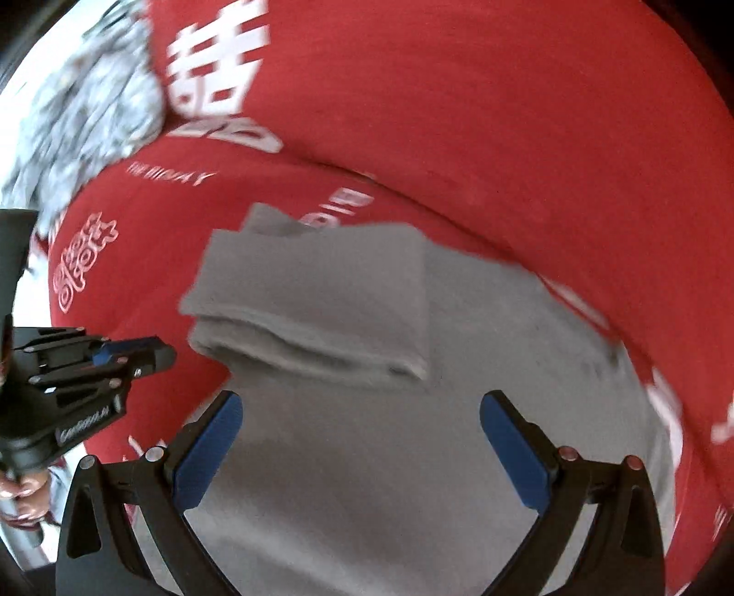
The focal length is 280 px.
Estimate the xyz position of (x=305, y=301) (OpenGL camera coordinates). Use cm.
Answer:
(-4.0, 0.6, -21.2)

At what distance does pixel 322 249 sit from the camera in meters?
0.24

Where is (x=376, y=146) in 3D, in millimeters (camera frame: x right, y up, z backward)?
(16, 150, -228)

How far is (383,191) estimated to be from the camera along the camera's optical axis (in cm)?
29.1

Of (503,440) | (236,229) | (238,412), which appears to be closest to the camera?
(503,440)

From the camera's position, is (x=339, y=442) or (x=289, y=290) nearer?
(x=339, y=442)

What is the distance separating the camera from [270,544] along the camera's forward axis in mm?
128

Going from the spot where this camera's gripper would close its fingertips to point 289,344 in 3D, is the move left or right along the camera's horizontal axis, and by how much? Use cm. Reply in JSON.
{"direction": "left", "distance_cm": 5.1}

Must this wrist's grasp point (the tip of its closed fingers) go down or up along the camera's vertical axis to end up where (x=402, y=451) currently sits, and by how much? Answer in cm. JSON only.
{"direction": "down", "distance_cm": 5.4}

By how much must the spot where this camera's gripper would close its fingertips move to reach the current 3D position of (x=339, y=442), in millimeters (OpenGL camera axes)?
(-13, -48, -37)

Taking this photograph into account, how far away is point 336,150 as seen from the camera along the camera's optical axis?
274 mm

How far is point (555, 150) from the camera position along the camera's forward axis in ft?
0.42

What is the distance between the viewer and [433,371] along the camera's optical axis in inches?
7.36

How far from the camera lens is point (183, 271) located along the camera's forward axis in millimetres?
258

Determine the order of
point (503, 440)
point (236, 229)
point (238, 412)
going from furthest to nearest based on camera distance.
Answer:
1. point (236, 229)
2. point (238, 412)
3. point (503, 440)

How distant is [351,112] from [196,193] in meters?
0.24

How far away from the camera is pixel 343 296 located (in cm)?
21.5

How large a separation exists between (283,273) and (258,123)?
0.24 metres

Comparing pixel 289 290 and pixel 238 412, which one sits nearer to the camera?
pixel 238 412

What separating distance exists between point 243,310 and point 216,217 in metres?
0.16

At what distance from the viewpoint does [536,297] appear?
21.8 cm

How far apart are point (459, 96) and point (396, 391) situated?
20.9cm

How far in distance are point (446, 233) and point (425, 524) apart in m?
0.25

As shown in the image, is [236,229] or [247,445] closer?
[247,445]

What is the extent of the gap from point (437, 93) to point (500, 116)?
1.89 inches

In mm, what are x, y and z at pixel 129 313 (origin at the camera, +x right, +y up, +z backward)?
(-260, -4, -244)

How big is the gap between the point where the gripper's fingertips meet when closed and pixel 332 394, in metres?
0.06
